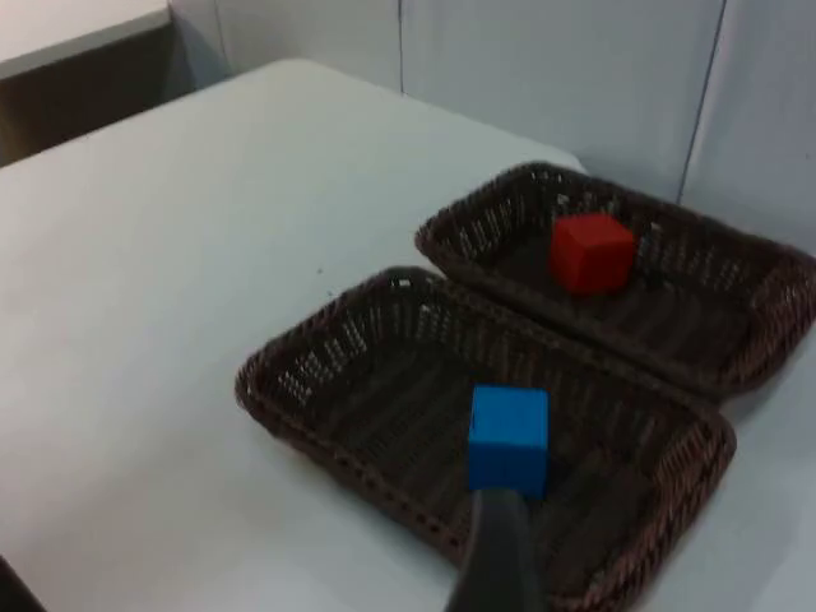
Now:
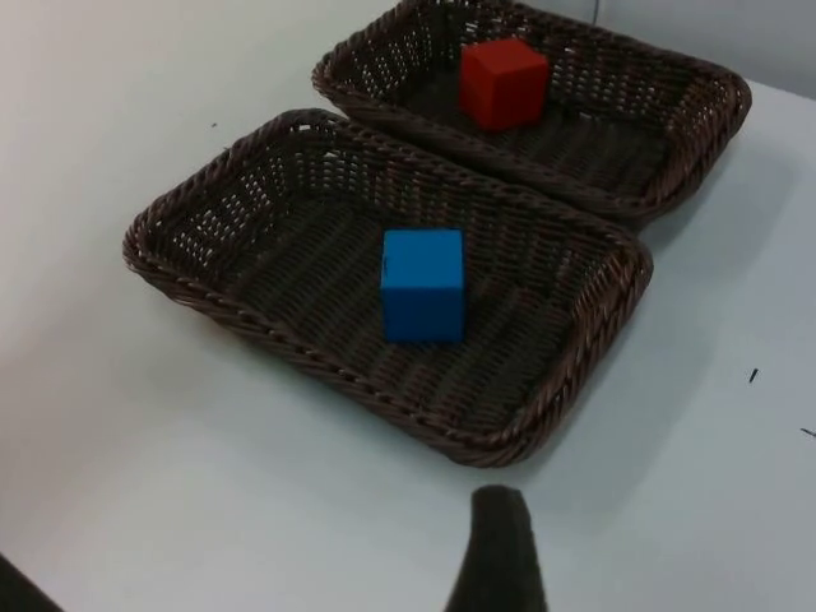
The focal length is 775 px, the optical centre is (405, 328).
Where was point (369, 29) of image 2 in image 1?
[468, 199]
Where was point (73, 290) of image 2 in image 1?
[181, 416]
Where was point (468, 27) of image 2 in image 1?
[560, 198]
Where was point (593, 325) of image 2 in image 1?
[676, 497]
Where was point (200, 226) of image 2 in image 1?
[303, 367]
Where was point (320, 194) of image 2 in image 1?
[413, 343]
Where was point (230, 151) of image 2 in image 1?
[336, 300]
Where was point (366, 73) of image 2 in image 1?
[463, 235]
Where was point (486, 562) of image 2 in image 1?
on the gripper
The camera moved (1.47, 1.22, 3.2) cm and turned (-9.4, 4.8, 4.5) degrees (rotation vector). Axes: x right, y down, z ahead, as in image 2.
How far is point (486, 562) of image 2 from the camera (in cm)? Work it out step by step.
Same point in image 1: it moves with the camera, so can't triangulate
Depth by eye ≈ 9.0 cm
